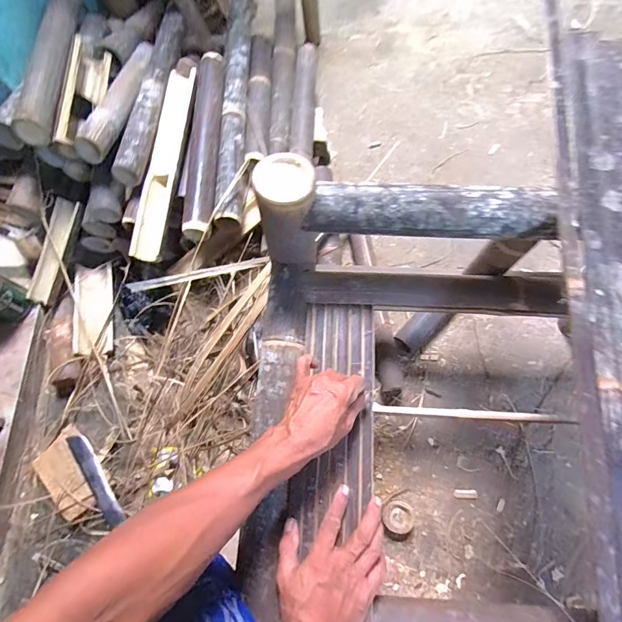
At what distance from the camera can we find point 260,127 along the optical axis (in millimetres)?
924

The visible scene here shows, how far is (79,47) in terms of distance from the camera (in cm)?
80.6

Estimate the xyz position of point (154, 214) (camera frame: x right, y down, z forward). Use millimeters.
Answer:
(-326, -201, 771)

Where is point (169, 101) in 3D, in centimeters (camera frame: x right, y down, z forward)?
(-31.8, -46.8, 83.9)

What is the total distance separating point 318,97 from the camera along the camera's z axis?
1.117 meters

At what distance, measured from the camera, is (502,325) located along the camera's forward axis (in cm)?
90.1

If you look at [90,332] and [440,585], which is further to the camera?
[90,332]

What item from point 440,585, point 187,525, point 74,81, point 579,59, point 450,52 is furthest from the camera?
point 450,52

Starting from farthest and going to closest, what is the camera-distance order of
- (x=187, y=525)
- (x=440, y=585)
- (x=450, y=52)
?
(x=450, y=52), (x=440, y=585), (x=187, y=525)

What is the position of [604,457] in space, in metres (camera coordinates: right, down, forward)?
(0.311, 0.156, 0.395)

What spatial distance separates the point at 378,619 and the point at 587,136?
2.124ft

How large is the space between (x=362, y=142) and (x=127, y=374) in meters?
0.883

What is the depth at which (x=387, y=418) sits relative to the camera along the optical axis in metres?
0.833

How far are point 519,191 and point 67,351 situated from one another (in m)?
0.928

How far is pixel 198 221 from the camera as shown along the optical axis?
77.7 centimetres

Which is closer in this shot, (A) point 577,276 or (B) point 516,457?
(A) point 577,276

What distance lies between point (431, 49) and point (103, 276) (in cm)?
116.8

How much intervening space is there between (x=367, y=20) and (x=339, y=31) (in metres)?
0.105

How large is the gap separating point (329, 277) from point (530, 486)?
63.6cm

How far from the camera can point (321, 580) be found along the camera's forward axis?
1.353 feet

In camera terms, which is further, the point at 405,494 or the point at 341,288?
the point at 405,494

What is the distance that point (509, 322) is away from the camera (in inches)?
35.55

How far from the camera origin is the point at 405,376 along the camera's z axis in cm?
85.9
